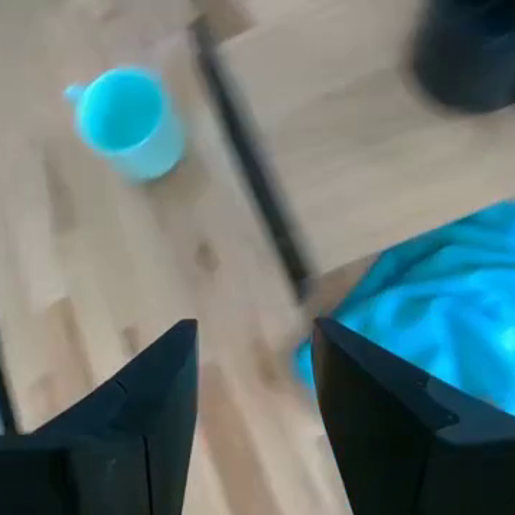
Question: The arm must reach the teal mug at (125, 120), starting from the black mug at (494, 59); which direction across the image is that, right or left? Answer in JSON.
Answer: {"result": "left"}

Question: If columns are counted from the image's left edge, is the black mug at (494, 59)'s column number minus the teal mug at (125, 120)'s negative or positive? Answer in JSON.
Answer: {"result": "positive"}

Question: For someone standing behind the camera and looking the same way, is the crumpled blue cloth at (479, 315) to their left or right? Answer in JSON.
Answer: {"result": "right"}

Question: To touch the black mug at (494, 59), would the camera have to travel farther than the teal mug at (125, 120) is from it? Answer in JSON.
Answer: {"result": "no"}

